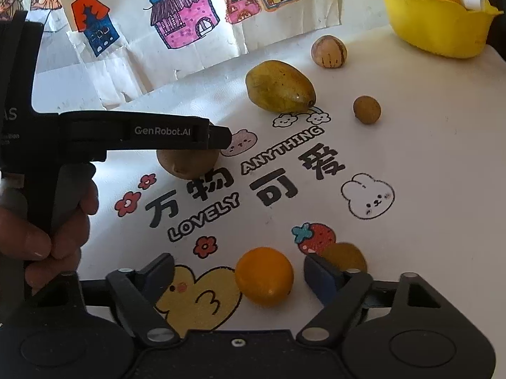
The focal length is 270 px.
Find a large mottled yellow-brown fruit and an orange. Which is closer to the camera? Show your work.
Large mottled yellow-brown fruit: at (277, 88), depth ≈ 23.2 cm
Orange: at (263, 271), depth ≈ 14.2 cm
Depths: 14.2 < 23.2
Closer to the camera: orange
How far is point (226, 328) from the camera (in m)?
0.15
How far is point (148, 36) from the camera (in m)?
0.26
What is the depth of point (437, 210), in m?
0.15
